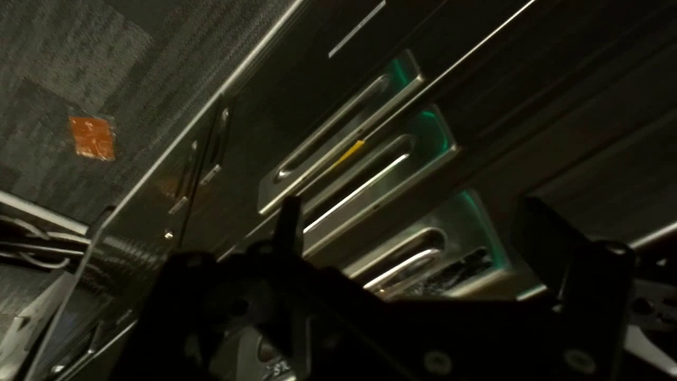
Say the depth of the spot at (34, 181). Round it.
approximately 116 centimeters
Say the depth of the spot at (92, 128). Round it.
approximately 107 centimeters
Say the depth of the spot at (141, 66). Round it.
approximately 97 centimeters
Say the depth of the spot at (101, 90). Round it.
approximately 100 centimeters
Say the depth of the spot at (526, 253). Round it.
approximately 15 centimeters
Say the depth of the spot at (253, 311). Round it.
approximately 12 centimeters
